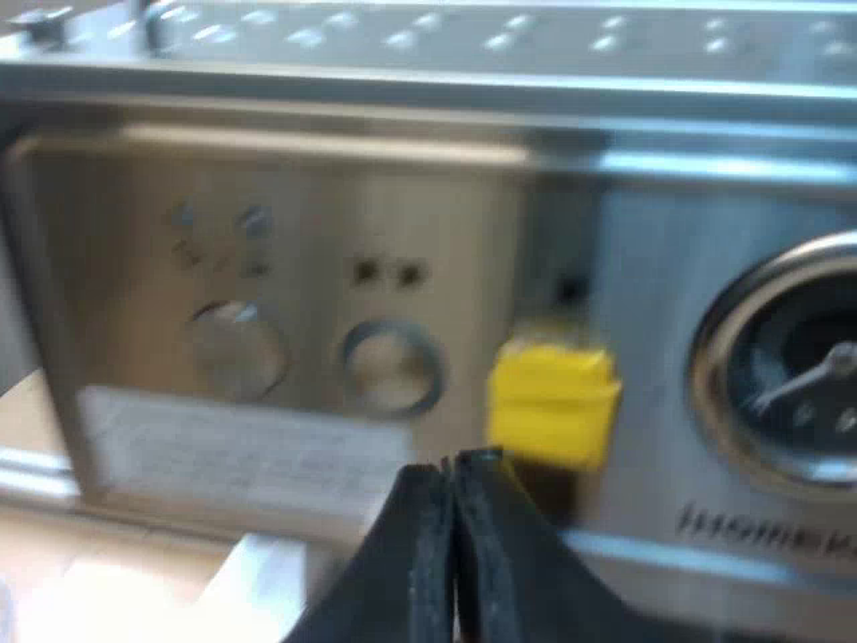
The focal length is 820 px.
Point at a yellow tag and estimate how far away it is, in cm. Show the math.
Pixel: (552, 402)
Endpoints: (488, 399), (615, 413)
Size in pixels = √((615 − 488)² + (413 − 399)²) = 128 px
Actual size ≈ 2.2 cm
Distance from the camera = focal length × actual size / size in pixels = 820 × 2.2 / 128 = 14.1 cm
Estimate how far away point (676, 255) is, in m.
0.128
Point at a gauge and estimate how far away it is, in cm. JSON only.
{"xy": [790, 375], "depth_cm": 13.4}
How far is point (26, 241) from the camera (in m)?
0.155
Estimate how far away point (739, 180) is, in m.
0.120
